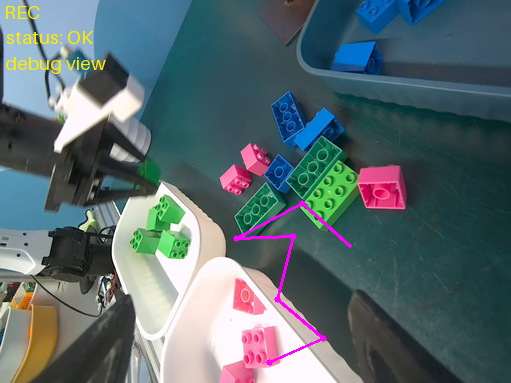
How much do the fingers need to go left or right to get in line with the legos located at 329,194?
right 97 mm
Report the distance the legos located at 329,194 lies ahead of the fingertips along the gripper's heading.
about 145 mm
